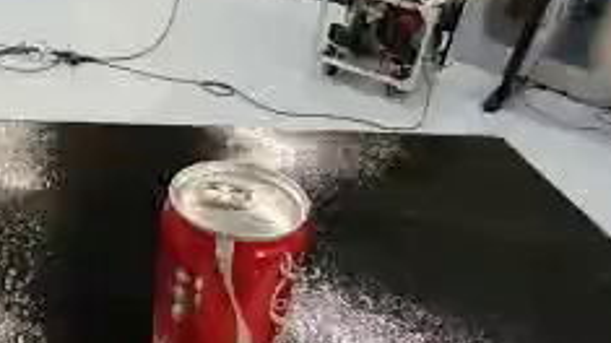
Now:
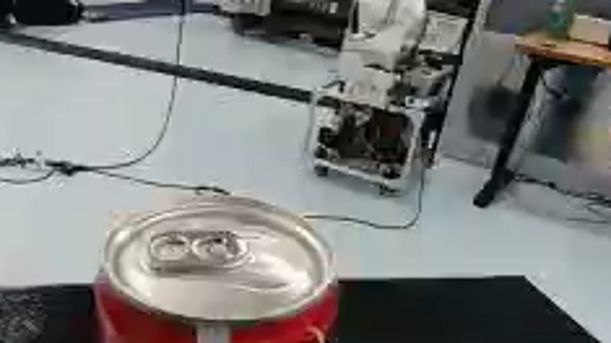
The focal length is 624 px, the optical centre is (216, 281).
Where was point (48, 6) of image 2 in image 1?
out of view
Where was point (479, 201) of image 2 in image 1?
[488, 106]
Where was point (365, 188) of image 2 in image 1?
[373, 88]
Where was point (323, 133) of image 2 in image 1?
[334, 30]
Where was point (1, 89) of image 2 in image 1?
out of view
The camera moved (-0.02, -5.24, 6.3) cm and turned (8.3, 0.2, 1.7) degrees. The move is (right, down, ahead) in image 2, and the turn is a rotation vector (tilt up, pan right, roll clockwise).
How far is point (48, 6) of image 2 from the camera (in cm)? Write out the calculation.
In image 1: out of view, so can't triangulate
Depth ≈ 519.9 cm
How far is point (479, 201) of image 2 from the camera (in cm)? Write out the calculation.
In image 1: (488, 106)
Lens distortion: small
Corrected for the turn = (488, 106) rotated by (-8.3, -0.2, -1.7) degrees = (473, 193)
Parallax in y = 193 - 201 = -8 px, too small to triangulate
Depth ≈ 291.2 cm
